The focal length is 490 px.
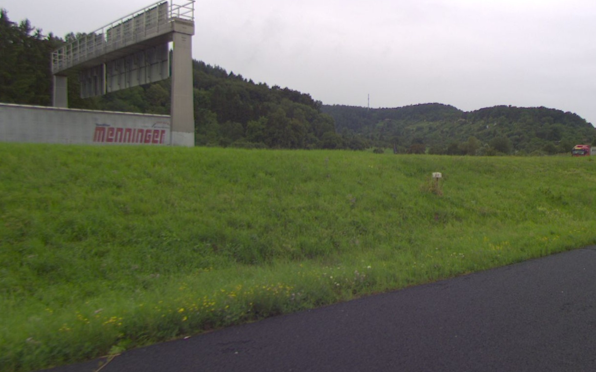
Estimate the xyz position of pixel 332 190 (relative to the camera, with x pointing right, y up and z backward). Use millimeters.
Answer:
(952, -125, -13134)

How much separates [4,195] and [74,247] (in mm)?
2244

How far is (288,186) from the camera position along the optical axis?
12.6 m

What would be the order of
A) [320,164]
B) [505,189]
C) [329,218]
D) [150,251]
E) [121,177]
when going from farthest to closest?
[505,189] → [320,164] → [121,177] → [329,218] → [150,251]

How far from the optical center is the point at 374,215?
37.3 ft

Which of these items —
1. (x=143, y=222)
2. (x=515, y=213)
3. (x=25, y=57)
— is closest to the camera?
(x=143, y=222)

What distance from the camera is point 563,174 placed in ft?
76.5

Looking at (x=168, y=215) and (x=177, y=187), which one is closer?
(x=168, y=215)

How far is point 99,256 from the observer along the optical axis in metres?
7.77

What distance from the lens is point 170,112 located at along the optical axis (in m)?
23.2

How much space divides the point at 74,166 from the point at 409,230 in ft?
25.3

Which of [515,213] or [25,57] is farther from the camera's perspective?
[25,57]

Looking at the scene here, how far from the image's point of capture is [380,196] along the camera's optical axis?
42.1ft

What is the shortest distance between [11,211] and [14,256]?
4.40 ft

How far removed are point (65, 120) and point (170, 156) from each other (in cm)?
2002

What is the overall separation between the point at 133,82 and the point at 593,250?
90.1ft

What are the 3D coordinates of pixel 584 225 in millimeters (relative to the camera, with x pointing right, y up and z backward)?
(7556, -999, -12253)

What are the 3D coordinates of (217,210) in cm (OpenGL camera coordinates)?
(-163, -48, -1020)

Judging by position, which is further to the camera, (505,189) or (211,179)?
(505,189)

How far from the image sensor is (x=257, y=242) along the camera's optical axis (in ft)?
29.6

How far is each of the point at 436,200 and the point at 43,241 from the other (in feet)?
31.9

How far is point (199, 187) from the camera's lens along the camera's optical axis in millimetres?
11273

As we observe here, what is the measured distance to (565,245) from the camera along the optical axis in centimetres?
909
